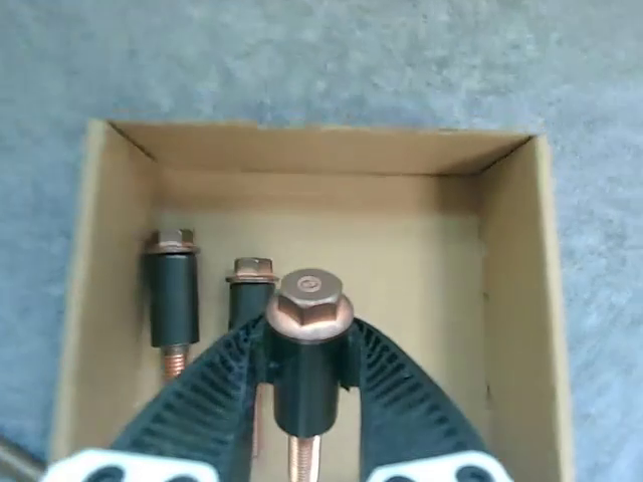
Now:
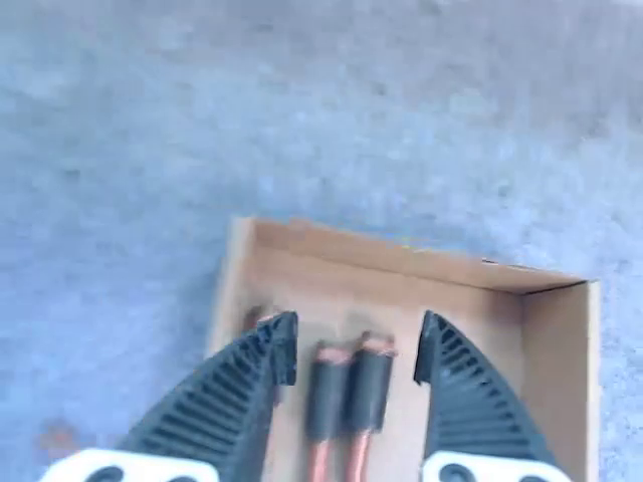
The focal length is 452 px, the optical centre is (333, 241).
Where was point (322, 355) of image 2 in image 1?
[240, 275]
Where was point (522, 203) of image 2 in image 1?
[465, 71]
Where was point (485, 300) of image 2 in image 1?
[432, 189]
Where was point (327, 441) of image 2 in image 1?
hidden
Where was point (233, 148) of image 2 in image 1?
[109, 53]
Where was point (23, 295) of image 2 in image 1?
out of view
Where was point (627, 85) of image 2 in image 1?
out of view
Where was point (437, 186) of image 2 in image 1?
[362, 65]
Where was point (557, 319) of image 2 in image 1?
[509, 192]
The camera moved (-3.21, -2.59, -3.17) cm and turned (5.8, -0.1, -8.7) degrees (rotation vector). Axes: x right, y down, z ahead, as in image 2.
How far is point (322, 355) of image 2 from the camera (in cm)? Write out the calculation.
Same point in image 1: (240, 275)
Lens distortion: small
With the camera's turn undone = (240, 275) rotated by (-5.8, 0.1, 8.7) degrees = (232, 307)
Parallax in x = 232 - 322 = -90 px
Pixels from centre = 232 - 333 = -101 px
Depth = (focal length * move right - pixels from centre * move ahead) / parallax = (452 * (-3.21) - (-101) * (-3.17)) / (-90) = (-1450.92 - 320.17) / (-90) = -1771.09 / (-90) = 19.7 cm
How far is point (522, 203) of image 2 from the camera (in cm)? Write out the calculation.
Same point in image 1: (465, 71)
Lens distortion: small
With the camera's turn undone = (465, 71) rotated by (-5.8, 0.1, 8.7) degrees = (482, 142)
Parallax in y = 142 - 203 = -61 px
Pixels from centre = 142 - 241 = -99 px
Depth = (focal length * move down - pixels from centre * move ahead) / parallax = (452 * (-2.59) - (-99) * (-3.17)) / (-61) = (-1170.68 - 313.83) / (-61) = -1484.51 / (-61) = 24.3 cm
